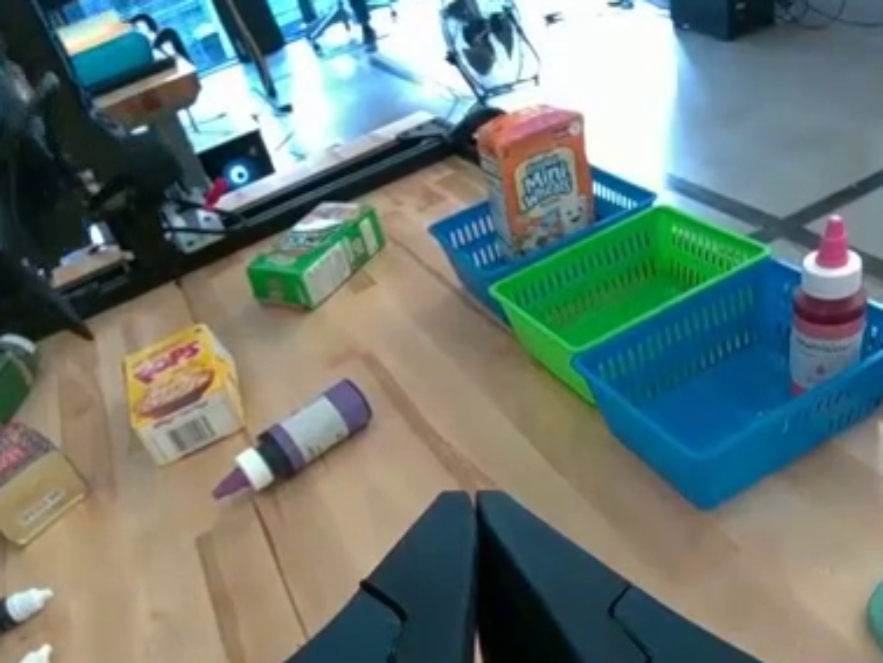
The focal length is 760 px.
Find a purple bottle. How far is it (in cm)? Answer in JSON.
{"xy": [332, 416], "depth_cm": 51.6}
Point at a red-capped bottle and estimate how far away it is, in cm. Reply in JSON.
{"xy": [830, 297], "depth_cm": 38.3}
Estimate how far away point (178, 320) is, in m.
0.751
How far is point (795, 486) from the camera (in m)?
0.405
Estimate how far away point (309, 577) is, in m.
0.449
